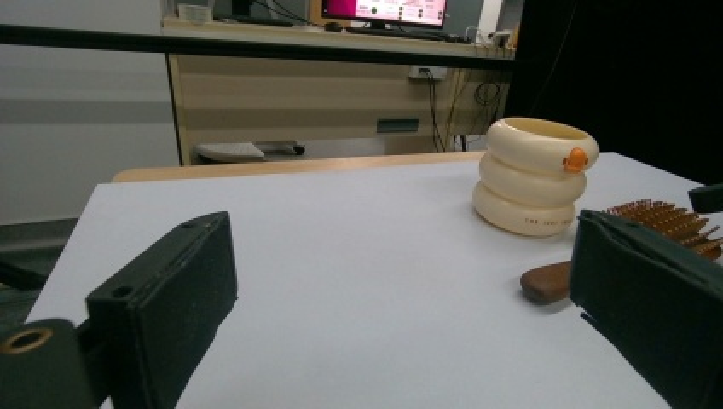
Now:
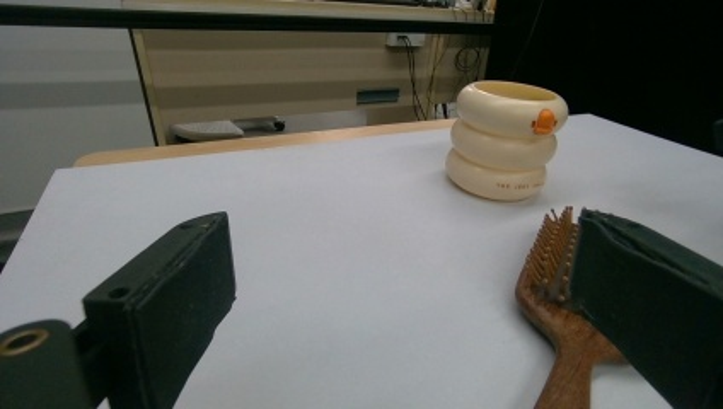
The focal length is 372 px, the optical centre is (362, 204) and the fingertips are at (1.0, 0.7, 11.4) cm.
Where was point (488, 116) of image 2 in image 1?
[518, 152]
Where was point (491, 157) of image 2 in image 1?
[520, 192]
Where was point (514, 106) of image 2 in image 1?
[545, 143]
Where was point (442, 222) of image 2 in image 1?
[469, 254]
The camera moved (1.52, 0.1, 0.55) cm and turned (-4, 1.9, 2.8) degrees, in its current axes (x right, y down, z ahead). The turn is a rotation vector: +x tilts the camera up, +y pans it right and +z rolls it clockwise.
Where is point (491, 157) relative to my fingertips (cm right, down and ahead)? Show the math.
Same point in image 1: (520, 192)
Lens distortion: small
Without the rotation = (520, 192) rotated by (4, -1.9, -2.8) degrees = (505, 159)
Shift in x = 505 − 491 = 14 px
Pixels from centre = 505 − 362 = 143 px
Depth = (focal length × move right − pixels from centre × move ahead) ÷ shift = (372 × 1.52 − 143 × 0.55) ÷ 14 = (565.44 − 78.65) ÷ 14 = 486.79 ÷ 14 = 34.8 cm
Right of the camera ≈ 12.2 cm
Down from the camera ≈ -4.4 cm
From the fingertips = (right, down, depth) − fingertips = (12.2, -4.4, 34.8) − (1.0, 0.7, 11.4) = (11.2, -5.1, 23.4) cm
Would the fingertips close on that exact spot? no
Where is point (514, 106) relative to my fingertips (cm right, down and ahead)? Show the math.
Same point in image 1: (545, 143)
Lens distortion: small
Without the rotation = (545, 143) rotated by (4, -1.9, -2.8) degrees = (529, 109)
Shift in x = 529 − 514 = 15 px
Pixels from centre = 529 − 362 = 167 px
Depth = (focal length × move right − pixels from centre × move ahead) ÷ shift = (372 × 1.52 − 167 × 0.55) ÷ 15 = (565.44 − 91.85) ÷ 15 = 473.59 ÷ 15 = 31.6 cm
Right of the camera ≈ 13.0 cm
Down from the camera ≈ -8.4 cm
From the fingertips = (right, down, depth) − fingertips = (13.0, -8.4, 31.6) − (1.0, 0.7, 11.4) = (12.0, -9.1, 20.2) cm
Would the fingertips close on that exact spot? no
